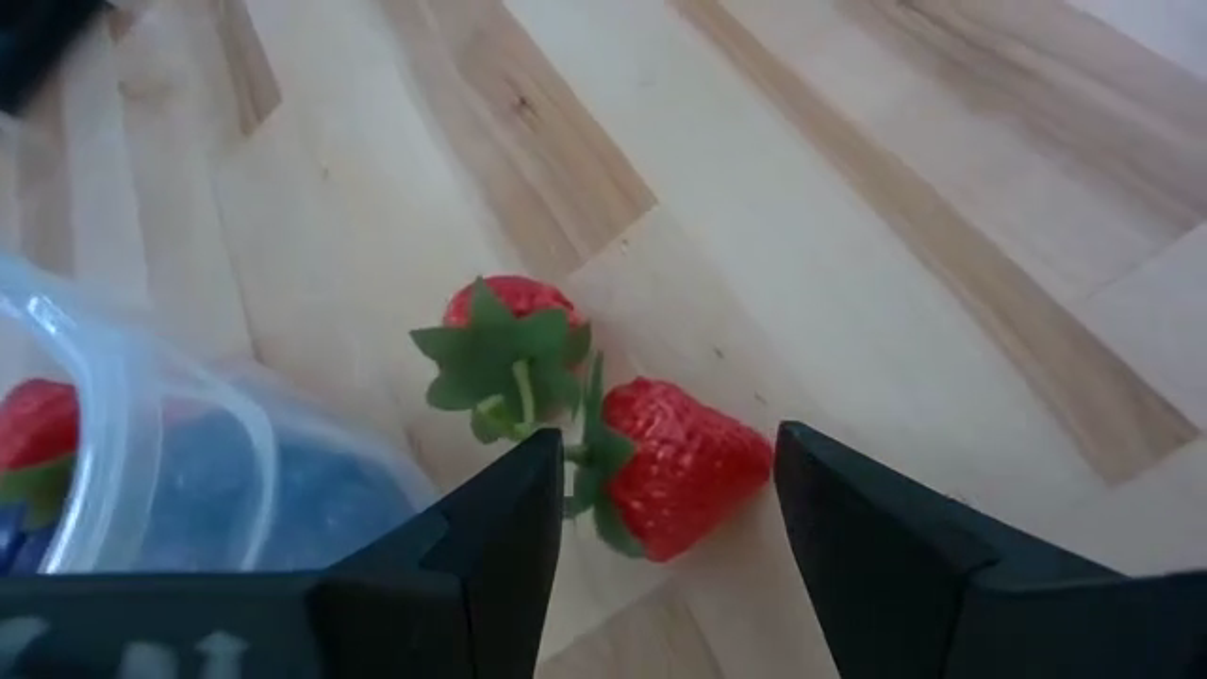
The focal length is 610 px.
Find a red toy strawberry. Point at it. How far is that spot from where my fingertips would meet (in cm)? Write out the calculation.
Where the fingertips would meet: pixel (666, 453), depth: about 11.0 cm
Red toy strawberry: pixel (672, 461), depth: about 10.0 cm
Forward = object depth - fingertip depth = 10.0 - 11.0 = -1.0 cm
Right of the fingertips: about 0.0 cm
Down from the fingertips: about 0.0 cm
Distance = sqrt(forward^2 + right^2 + down^2) = sqrt((-1.0)^2 + 0.0^2 + 0.0^2) = 1.0 cm
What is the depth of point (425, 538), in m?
0.066
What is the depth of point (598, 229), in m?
0.155
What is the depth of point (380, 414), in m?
0.170
